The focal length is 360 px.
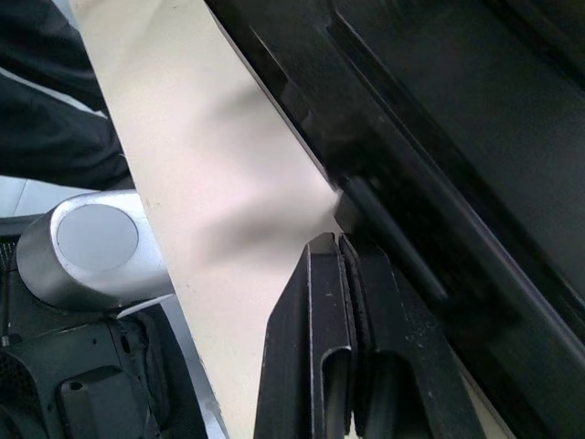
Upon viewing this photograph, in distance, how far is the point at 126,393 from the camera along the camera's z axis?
0.240 meters

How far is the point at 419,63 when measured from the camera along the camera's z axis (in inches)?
3.42

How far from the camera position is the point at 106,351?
9.84 inches

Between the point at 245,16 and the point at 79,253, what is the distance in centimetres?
23.0

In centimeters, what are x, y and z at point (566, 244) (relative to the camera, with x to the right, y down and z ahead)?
(5.4, 0.5, 7.0)

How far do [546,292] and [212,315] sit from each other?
0.310 ft

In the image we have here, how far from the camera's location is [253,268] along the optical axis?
0.123 meters

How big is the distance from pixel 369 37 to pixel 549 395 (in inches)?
3.46

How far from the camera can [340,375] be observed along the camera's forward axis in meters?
0.060

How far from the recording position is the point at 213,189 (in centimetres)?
13.5

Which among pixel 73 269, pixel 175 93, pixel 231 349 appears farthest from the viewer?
pixel 73 269

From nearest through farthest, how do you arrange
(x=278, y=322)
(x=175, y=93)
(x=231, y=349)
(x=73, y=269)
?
(x=278, y=322) → (x=231, y=349) → (x=175, y=93) → (x=73, y=269)

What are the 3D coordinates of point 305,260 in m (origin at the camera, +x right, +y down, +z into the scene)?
(0.004, 0.009, 0.077)

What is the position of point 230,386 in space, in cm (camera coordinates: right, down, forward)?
(-1.9, 5.4, 11.5)

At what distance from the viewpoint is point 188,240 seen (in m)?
0.132

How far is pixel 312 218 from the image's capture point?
0.121m

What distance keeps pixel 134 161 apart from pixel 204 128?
3.4 cm

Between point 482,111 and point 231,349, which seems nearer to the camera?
point 482,111

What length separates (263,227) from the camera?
0.411 ft

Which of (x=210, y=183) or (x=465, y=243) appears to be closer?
(x=465, y=243)

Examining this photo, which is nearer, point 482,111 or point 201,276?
point 482,111

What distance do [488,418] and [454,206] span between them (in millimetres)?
45

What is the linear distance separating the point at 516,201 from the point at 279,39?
7.1 centimetres
